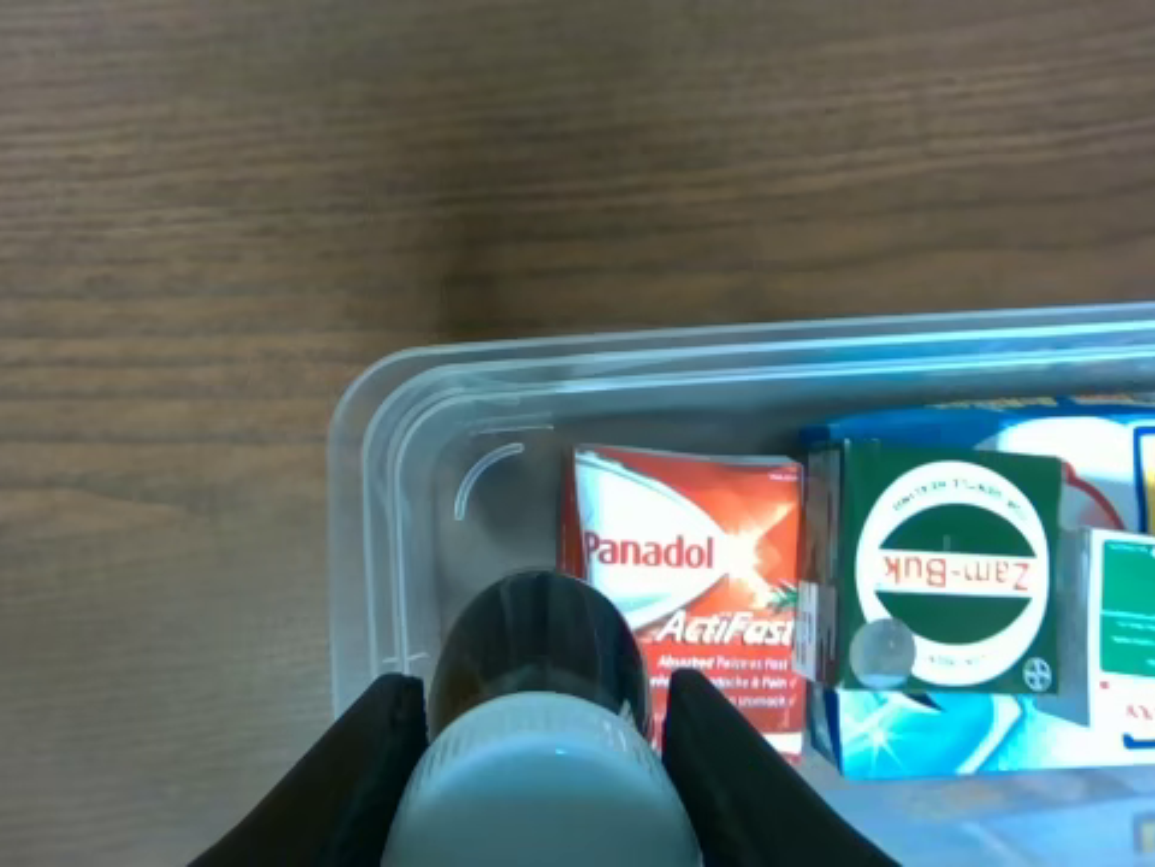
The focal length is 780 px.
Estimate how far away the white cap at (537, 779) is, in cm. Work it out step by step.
True size ≈ 2.5 cm
Opposite edges: (412, 779), (667, 779)
Apparent size = 667 − 412 = 255 px
Depth = focal length × true size ÷ apparent size = 780 × 2.5 ÷ 255 = 7.6 cm
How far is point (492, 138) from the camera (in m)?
0.257
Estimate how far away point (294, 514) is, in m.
0.247
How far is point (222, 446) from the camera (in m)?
0.248
